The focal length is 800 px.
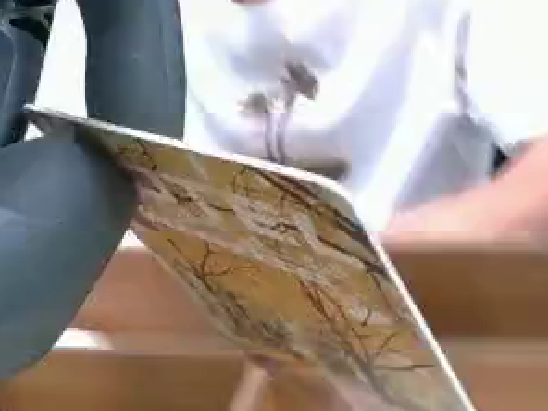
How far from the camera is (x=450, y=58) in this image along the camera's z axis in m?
0.78

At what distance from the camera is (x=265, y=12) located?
0.81 m

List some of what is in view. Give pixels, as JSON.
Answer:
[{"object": "card", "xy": [287, 286]}]

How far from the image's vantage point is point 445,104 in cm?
78.8

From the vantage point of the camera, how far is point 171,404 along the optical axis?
219 millimetres

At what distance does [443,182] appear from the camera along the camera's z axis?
2.666ft
